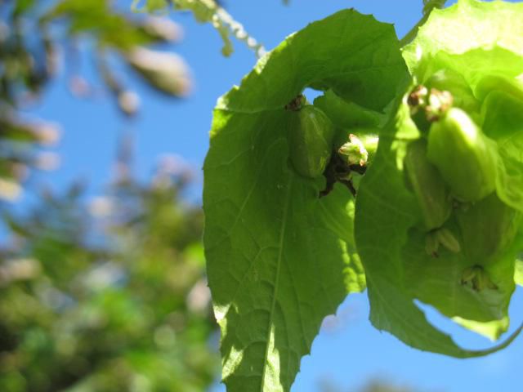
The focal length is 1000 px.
Looking through the camera, the green fruit at <463, 156> is about 0.22 m away.
Taking depth into account, the surface at <343, 173> and the green fruit at <463, 156> are 0.04 m apart.
From the lens, the surface at <271, 205> is about 0.26 m away.
From the viewpoint of this photo, the surface at <343, 173> is 0.25 m away.
The surface at <476, 60> lies at roughly 0.24 m from the camera.
